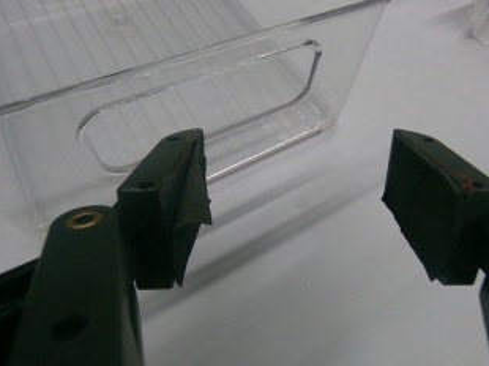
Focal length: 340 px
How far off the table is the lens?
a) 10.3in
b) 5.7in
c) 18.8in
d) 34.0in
b) 5.7in

